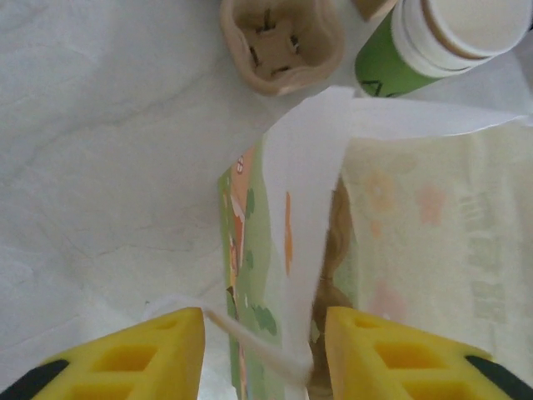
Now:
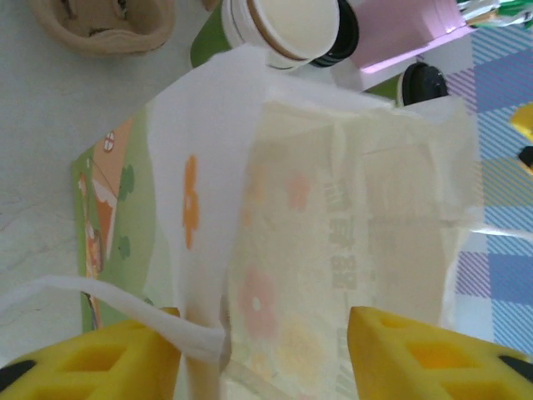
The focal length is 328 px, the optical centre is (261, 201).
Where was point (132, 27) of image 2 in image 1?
[304, 59]
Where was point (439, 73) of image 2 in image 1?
out of view
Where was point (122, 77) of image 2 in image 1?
[296, 103]
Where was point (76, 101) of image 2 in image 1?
[264, 131]
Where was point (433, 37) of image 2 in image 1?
out of view
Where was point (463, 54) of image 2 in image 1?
out of view
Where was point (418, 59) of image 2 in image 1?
out of view
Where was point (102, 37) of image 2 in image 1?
[286, 77]
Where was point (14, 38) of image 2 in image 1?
[221, 91]
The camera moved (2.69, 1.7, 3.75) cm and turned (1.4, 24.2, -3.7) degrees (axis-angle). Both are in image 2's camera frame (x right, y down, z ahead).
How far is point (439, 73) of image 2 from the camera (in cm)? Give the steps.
Same point in image 1: out of view, so can't triangulate
Estimated depth ≈ 41.7 cm
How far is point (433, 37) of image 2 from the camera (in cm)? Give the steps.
Same point in image 1: out of view, so can't triangulate
Estimated depth ≈ 42.5 cm
